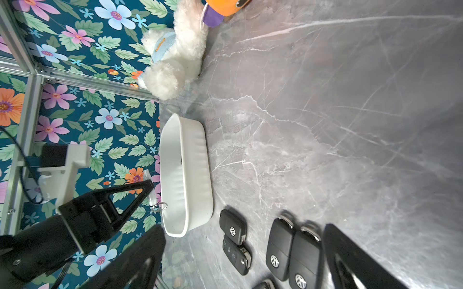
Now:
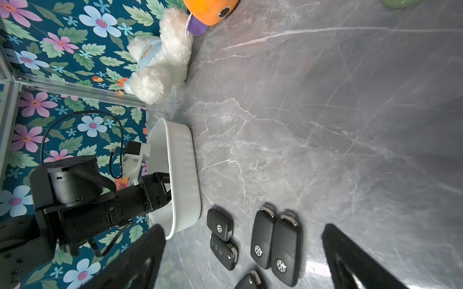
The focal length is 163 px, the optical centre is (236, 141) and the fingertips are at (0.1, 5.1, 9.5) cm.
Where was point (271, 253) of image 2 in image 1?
[289, 266]
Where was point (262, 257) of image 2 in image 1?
[279, 268]
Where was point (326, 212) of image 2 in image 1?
[356, 230]
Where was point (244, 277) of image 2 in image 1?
[258, 285]
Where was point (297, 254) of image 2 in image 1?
[319, 272]
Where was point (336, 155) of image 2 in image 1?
[371, 167]
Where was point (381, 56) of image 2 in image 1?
[439, 52]
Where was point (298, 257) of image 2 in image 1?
[320, 275]
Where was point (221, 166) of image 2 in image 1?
[235, 166]
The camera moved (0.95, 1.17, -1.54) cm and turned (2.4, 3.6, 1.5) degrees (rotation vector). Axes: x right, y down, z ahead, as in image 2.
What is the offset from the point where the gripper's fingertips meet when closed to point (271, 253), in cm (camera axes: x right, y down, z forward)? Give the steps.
In image 1: (289, 266)
Lens distortion: small
With the camera's turn undone = (289, 266) rotated by (-2.4, -3.6, -1.5) degrees = (283, 273)
Disparity in y = 273 − 253 = 20 px
Pixels from centre = 273 − 141 = 132 px
Depth = (focal length × move down − pixels from centre × move ahead) / disparity = (163 × 1.17 − 132 × (-1.54)) / 20 = (190.71 − (-203.28)) / 20 = 393.99 / 20 = 19.7 cm
Right of the camera ≈ 4.2 cm
Down from the camera ≈ 12.7 cm
Offset = (right, down, depth) − fingertips = (4.2, 12.7, 19.7) − (0.1, 5.1, 9.5) = (4.1, 7.6, 10.2) cm
Between the fingers? no
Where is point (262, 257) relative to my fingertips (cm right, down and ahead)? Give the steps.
In image 1: (279, 268)
Lens distortion: small
With the camera's turn undone = (279, 268) rotated by (-2.4, -3.6, -1.5) degrees = (273, 276)
Disparity in y = 276 − 257 = 19 px
Pixels from centre = 276 − 141 = 135 px
Depth = (focal length × move down − pixels from centre × move ahead) / disparity = (163 × 1.17 − 135 × (-1.54)) / 19 = (190.71 − (-207.9)) / 19 = 398.61 / 19 = 21.0 cm
Right of the camera ≈ 3.4 cm
Down from the camera ≈ 14.0 cm
Offset = (right, down, depth) − fingertips = (3.4, 14.0, 21.0) − (0.1, 5.1, 9.5) = (3.3, 8.9, 11.5) cm
Between the fingers? no
